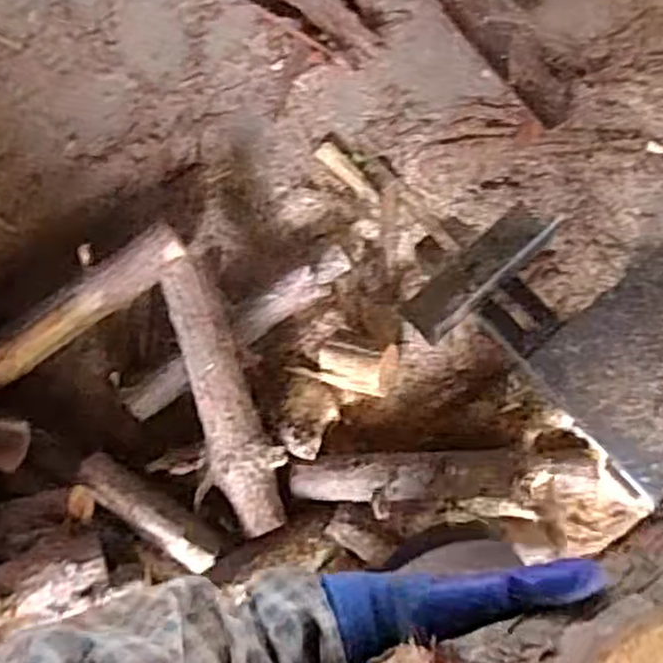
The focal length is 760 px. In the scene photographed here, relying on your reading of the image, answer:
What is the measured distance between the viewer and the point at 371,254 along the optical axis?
4.836 ft

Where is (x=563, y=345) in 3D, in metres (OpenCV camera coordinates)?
(0.204, 0.012, 0.680)

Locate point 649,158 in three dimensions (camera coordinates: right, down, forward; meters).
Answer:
(0.595, -0.325, 1.435)

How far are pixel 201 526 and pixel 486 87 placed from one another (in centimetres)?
98.8

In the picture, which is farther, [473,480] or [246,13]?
[246,13]

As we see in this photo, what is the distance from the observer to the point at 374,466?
1320mm

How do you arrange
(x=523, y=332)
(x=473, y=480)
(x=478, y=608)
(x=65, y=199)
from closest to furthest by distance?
(x=478, y=608) < (x=523, y=332) < (x=473, y=480) < (x=65, y=199)

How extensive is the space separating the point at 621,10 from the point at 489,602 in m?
1.362

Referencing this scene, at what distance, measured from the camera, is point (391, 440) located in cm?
135.7

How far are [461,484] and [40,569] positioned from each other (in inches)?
27.30

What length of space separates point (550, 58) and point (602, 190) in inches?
10.97

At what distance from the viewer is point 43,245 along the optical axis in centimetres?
155.4

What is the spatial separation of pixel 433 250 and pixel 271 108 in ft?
3.120

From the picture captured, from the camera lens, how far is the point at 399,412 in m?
1.383

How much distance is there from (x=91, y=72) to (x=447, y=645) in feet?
4.970

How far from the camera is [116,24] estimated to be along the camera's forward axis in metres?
1.617

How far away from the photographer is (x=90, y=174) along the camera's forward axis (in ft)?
5.178

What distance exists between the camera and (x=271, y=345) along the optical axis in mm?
1472

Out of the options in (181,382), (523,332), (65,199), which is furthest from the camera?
(65,199)

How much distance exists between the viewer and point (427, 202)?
1.483m

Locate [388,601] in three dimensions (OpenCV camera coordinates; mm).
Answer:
(33, 157, 450)

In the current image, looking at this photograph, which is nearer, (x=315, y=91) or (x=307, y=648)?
(x=307, y=648)

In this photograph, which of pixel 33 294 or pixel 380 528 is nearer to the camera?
pixel 380 528
